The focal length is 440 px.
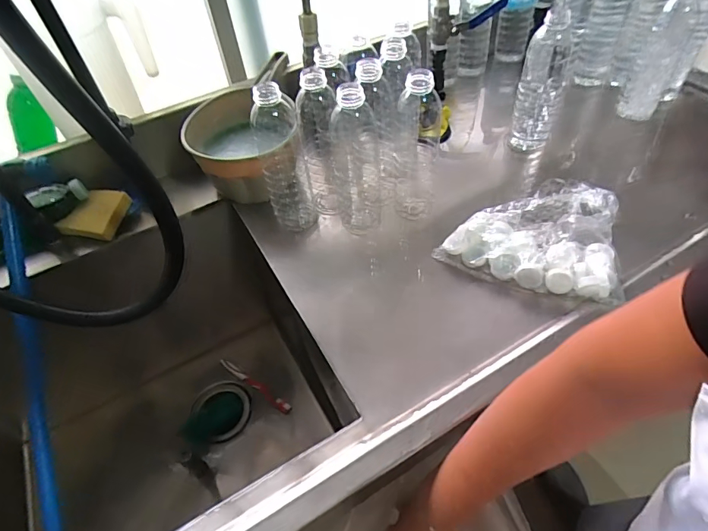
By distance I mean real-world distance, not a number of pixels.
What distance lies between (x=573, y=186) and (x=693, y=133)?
0.276 metres

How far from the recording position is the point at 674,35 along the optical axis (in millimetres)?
689

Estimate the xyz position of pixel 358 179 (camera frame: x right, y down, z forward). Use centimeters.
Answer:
(0.6, -13.2, 68.2)

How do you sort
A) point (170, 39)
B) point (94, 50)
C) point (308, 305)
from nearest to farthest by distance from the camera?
point (308, 305)
point (94, 50)
point (170, 39)

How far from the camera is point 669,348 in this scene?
11.54 inches

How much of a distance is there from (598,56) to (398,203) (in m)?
0.497

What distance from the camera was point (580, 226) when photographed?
0.584 m

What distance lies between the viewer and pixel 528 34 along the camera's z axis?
0.909 meters

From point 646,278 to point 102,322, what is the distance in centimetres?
71.4

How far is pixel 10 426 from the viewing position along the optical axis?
2.690 feet

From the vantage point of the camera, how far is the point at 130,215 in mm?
727

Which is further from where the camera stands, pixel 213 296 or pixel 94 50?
pixel 213 296

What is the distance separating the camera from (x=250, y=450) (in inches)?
32.69

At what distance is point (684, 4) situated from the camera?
0.648 metres

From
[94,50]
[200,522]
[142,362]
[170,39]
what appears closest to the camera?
[200,522]

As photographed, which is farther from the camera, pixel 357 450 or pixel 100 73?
pixel 100 73

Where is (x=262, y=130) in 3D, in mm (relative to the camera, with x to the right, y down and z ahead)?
(-145, -214, 704)

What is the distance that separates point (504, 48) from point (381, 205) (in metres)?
0.522

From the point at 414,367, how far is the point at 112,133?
1.295 ft

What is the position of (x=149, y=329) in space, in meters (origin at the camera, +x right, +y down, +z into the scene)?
(-0.416, 0.130, 0.902)

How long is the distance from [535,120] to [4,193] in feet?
2.545

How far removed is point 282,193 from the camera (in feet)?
2.011

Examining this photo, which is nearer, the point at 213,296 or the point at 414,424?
the point at 414,424
